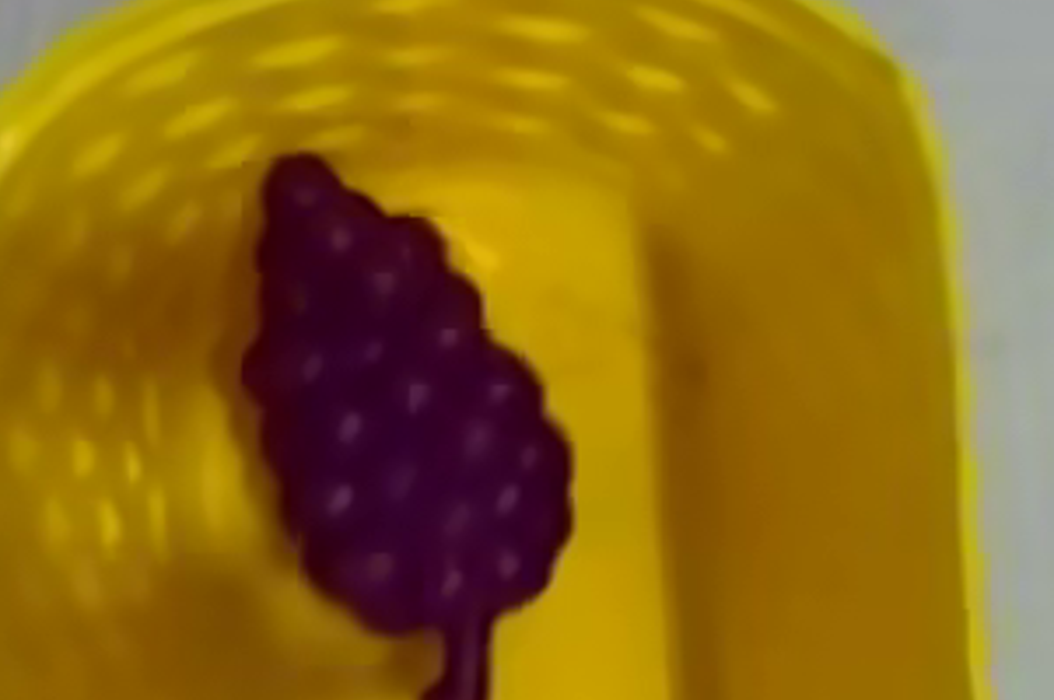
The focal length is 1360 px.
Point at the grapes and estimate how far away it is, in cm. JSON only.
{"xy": [407, 442], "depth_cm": 29.2}
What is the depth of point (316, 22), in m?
0.261
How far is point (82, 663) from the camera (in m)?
0.290
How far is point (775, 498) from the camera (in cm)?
31.1
